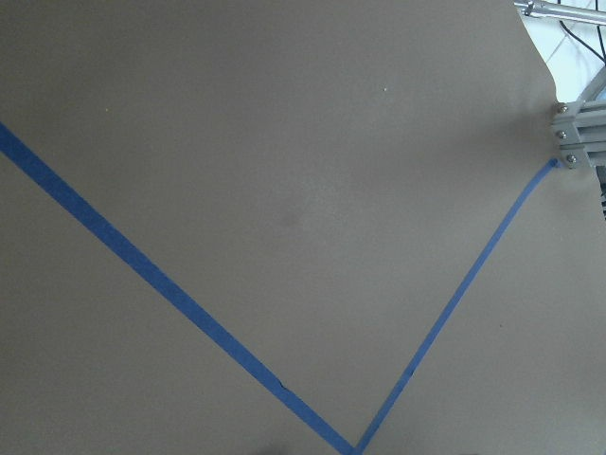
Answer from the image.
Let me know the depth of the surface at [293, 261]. Approximately 0.312m
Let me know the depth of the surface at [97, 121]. Approximately 0.242m
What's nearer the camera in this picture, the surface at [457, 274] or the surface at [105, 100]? The surface at [105, 100]
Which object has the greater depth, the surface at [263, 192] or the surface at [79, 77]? The surface at [263, 192]
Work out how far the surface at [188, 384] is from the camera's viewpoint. Approximately 0.280m
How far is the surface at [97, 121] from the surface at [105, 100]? Approximately 0.013m
